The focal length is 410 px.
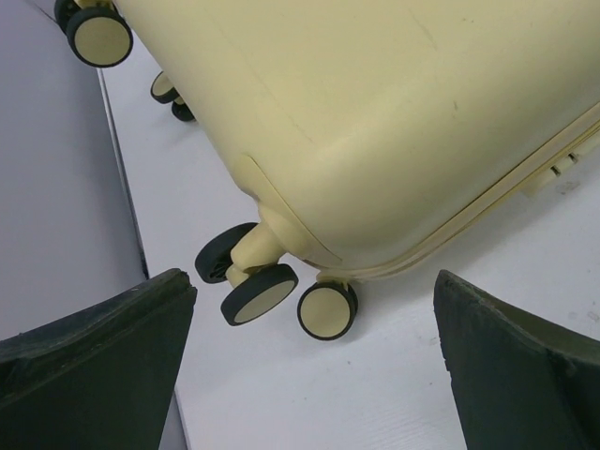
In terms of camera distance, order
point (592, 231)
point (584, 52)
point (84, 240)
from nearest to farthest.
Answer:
point (584, 52)
point (592, 231)
point (84, 240)

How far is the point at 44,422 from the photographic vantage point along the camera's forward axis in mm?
74

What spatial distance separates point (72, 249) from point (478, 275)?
444 mm

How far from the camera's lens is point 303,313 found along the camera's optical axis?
0.38m

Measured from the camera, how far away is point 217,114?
0.26 m

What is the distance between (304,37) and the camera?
233 millimetres

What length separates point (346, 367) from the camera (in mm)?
408

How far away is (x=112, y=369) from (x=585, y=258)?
403 mm

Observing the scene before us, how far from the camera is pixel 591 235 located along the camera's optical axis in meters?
0.36

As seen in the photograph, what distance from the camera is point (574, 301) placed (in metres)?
0.35

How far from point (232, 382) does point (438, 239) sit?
28.8cm

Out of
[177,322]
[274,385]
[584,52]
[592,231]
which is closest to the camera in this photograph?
[177,322]

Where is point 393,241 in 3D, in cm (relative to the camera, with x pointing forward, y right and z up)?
(24.4, 5.7, -1.0)

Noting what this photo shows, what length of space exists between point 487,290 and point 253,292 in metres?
0.25

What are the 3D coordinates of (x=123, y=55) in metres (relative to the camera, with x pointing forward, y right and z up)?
(0.391, -0.165, 0.159)

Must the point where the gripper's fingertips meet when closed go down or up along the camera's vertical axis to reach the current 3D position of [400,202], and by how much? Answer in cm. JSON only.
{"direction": "up", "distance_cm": 3.1}

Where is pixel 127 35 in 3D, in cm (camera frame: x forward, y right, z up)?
(37.8, -15.7, 17.3)

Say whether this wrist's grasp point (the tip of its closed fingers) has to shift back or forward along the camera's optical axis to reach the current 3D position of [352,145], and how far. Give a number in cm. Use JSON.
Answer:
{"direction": "forward", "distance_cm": 6.4}

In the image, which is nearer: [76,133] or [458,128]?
[458,128]

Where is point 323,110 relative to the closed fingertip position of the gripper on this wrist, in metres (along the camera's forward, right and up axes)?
(0.070, 0.010, 0.081)

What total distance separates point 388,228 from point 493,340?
144 mm

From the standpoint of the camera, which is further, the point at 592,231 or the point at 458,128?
the point at 592,231

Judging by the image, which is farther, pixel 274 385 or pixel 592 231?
pixel 274 385

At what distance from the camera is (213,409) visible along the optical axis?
17.61 inches

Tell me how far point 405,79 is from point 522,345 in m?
0.17

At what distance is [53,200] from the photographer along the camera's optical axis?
0.48m

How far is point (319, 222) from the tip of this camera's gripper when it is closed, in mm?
77
